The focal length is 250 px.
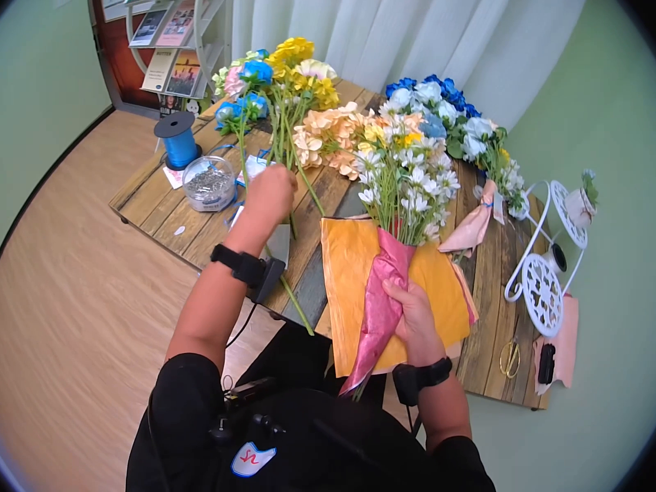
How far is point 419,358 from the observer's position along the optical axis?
33.4cm

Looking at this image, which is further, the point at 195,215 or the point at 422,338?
the point at 195,215

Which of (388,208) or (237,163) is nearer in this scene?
(388,208)

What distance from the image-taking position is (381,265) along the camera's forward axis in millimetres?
380

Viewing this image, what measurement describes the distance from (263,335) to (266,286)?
0.826m

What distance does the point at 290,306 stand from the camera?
15.04 inches

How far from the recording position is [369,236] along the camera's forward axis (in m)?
0.475

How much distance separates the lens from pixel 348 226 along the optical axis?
0.464 m

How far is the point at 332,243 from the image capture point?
43.8cm

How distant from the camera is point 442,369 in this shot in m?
0.314

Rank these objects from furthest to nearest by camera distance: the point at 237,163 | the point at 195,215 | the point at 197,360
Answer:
the point at 237,163, the point at 195,215, the point at 197,360

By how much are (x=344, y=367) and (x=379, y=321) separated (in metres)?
0.095

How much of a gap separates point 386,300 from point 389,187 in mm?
199

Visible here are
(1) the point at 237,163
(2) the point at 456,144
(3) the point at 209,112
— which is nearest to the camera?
(1) the point at 237,163

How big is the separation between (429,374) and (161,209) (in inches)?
21.28

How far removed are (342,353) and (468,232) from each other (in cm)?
37.6

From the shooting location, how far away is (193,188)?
410 millimetres

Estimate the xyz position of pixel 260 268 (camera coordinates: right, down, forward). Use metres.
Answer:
(-0.091, 0.030, 0.329)

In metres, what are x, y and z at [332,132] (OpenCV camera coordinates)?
(0.011, -0.243, 0.502)

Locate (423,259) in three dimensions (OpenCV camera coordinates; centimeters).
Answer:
(19.1, 2.6, 47.9)

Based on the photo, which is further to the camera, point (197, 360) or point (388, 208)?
point (388, 208)

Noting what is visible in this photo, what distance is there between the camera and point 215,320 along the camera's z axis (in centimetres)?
27.0

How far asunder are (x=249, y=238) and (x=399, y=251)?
225 millimetres
